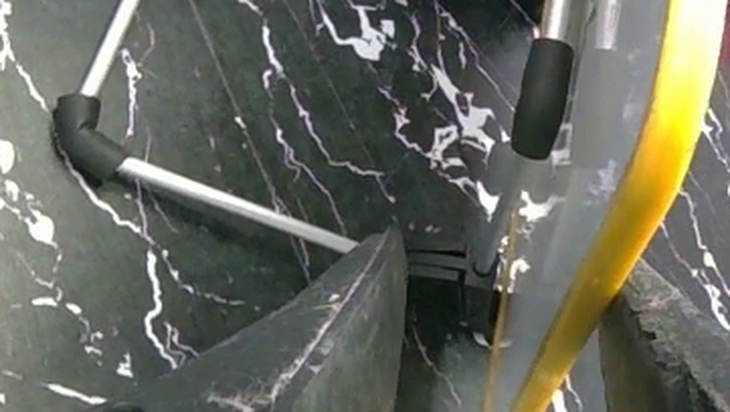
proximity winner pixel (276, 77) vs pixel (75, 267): Pixel (75, 267)
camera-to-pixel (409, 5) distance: 13 inches
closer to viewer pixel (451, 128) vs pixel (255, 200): Pixel (255, 200)
